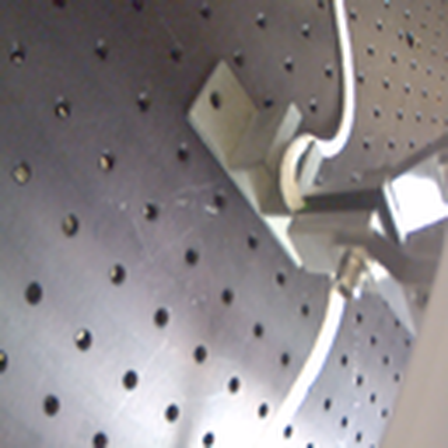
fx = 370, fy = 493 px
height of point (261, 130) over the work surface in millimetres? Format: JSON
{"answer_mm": 16}
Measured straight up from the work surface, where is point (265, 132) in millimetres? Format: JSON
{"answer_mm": 19}
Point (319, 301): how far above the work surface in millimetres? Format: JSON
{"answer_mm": 0}
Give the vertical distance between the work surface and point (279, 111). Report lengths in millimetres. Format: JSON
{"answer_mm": 22}
